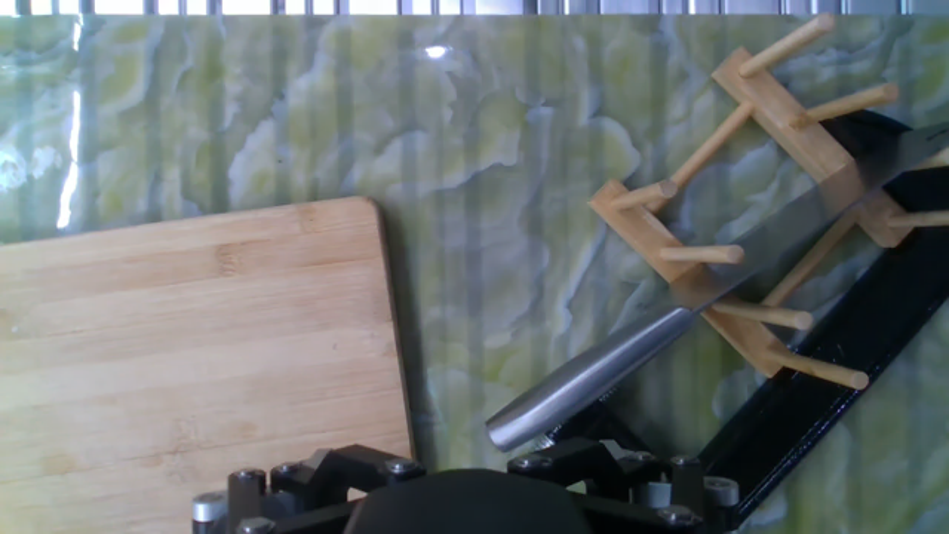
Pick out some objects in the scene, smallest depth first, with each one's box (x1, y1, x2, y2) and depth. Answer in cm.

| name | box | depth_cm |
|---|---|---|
| silver metal knife | [486, 123, 949, 451] | 32.9 |
| wooden cutting board | [0, 199, 411, 534] | 40.8 |
| wooden dish rack | [590, 15, 949, 389] | 41.0 |

